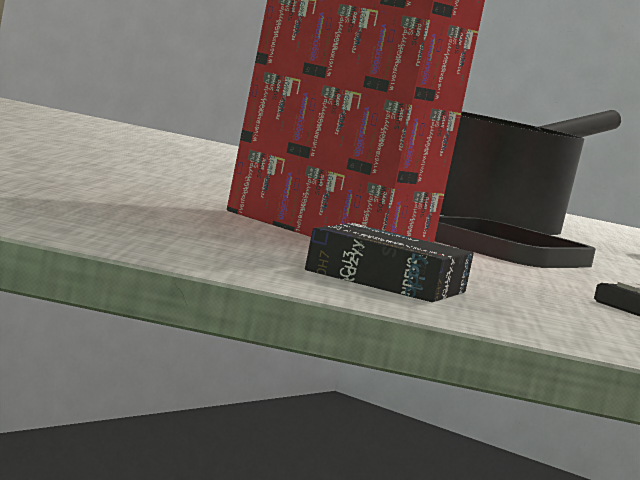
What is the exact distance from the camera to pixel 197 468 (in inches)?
155.90

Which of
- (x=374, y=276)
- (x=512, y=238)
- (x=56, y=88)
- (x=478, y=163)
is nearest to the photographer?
(x=374, y=276)

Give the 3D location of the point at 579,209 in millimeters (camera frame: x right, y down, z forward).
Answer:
(751, -88, 4680)

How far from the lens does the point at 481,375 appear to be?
88.1 centimetres

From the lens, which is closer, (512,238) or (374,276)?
(374,276)

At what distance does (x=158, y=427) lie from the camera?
14.004 feet

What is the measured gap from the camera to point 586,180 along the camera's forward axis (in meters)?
4.668

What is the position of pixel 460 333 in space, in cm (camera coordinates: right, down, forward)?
(7.6, 5.1, 88.1)

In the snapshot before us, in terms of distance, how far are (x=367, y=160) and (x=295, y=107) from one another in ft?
0.261

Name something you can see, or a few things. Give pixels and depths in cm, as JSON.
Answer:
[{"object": "tray", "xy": [510, 249], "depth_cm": 125.4}]

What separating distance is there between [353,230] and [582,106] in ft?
12.312

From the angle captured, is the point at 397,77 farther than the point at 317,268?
Yes

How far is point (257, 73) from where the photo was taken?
3.936ft

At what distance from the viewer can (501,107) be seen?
189.89 inches

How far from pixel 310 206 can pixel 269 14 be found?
0.149m

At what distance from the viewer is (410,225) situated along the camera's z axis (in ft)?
3.726

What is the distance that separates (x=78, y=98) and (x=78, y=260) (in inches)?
119.54

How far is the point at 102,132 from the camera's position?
1676mm
